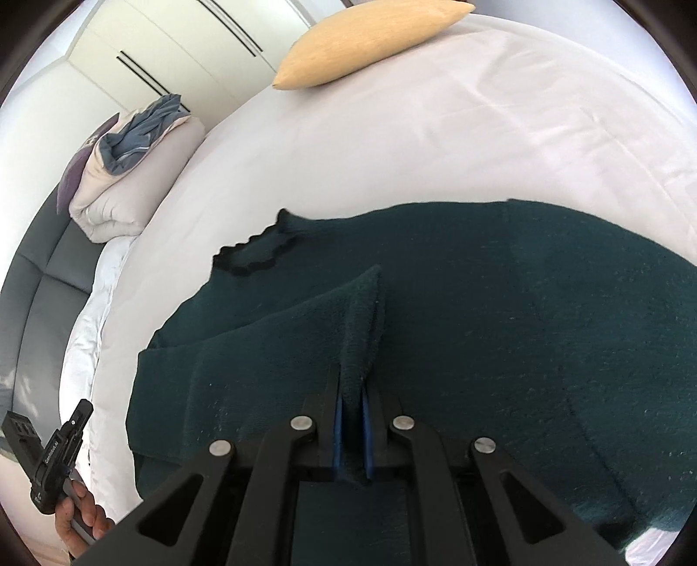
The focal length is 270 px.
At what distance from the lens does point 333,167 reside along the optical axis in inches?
9.17

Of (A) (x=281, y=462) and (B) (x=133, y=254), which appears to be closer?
(A) (x=281, y=462)

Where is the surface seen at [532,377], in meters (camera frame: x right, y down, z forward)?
(0.081, 0.034, 0.095)

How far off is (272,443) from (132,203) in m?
1.105

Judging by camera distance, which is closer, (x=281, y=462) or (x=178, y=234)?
(x=281, y=462)

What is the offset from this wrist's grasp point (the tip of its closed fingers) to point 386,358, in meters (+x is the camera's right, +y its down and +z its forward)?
(0.017, -0.007, 0.000)

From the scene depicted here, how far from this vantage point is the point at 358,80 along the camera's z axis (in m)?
0.331

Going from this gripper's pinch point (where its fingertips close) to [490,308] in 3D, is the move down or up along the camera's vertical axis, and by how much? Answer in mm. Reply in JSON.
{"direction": "up", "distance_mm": 32}

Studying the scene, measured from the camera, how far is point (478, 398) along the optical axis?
0.103m

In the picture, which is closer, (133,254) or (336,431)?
(336,431)

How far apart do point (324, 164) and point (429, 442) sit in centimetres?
25.5

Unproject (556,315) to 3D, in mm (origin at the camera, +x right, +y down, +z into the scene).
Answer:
(97, 7, 99)

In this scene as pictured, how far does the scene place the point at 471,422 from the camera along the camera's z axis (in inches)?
3.93

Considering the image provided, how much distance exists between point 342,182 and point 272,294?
11.1 centimetres

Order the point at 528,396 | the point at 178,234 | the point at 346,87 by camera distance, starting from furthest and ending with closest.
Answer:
the point at 178,234, the point at 346,87, the point at 528,396

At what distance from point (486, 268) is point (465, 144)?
10.6cm

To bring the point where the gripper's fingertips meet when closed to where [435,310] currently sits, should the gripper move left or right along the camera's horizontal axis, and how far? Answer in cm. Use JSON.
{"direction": "right", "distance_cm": 4.2}

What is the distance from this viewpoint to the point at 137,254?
628mm

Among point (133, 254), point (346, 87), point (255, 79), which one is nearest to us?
point (346, 87)

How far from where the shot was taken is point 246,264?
233mm

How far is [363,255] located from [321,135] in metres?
0.214

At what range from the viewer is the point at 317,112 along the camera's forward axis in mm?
333

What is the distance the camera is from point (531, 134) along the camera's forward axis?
0.132 meters

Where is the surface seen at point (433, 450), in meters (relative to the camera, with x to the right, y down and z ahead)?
(0.023, 0.043, 0.064)

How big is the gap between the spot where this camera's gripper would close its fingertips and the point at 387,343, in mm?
23

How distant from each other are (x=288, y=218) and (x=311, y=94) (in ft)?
1.227

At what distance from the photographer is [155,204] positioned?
2.640ft
